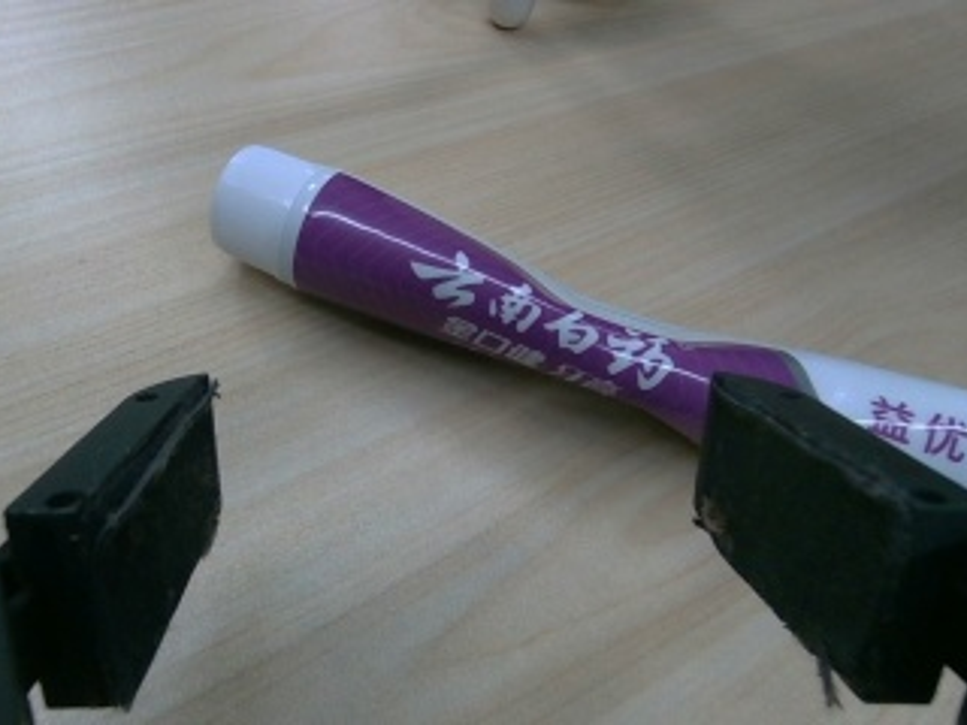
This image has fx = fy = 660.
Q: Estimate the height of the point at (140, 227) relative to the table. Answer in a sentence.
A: Its height is 0 mm.
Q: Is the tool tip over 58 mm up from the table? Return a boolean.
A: False.
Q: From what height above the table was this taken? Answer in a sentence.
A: The camera is at 122 mm.
